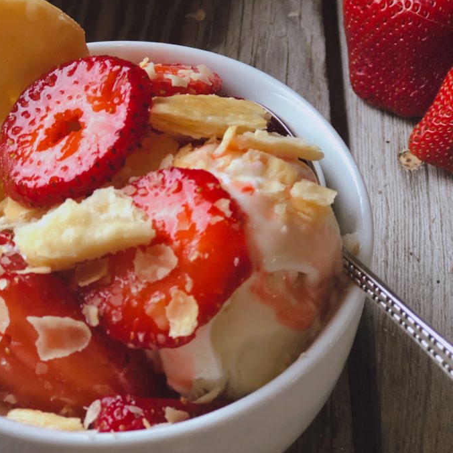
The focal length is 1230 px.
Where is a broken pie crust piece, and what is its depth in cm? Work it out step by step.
Location: (84, 230)
Edge pixels: (18, 247), (145, 216)
Apparent span = sqrt((145 - 18)^2 + (247 - 216)^2) = 131 px
Physical span ≈ 2.3 cm
Depth = focal length * physical span / apparent span = 1230 * 2.3 / 131 = 21.6 cm
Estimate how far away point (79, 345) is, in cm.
22.0
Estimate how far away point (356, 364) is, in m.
0.277
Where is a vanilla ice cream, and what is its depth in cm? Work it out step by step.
Location: (273, 278)
Edge pixels: (236, 397), (285, 159)
Apparent span = sqrt((285 - 236)^2 + (397 - 159)^2) = 243 px
Physical span ≈ 4.4 cm
Depth = focal length * physical span / apparent span = 1230 * 4.4 / 243 = 22.3 cm
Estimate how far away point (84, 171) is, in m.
0.228
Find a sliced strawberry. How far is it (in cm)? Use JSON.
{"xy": [29, 352], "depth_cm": 22.1}
